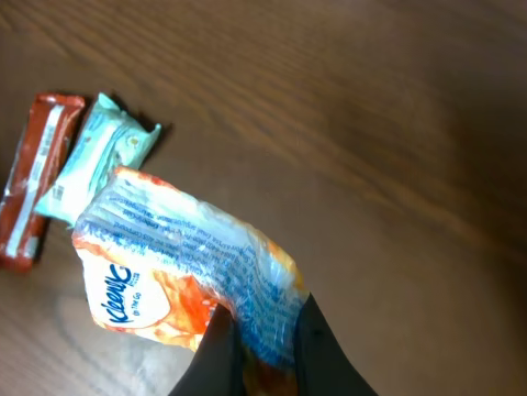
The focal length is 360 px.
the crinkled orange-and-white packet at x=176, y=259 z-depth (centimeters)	8
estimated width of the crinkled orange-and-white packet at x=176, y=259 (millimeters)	56
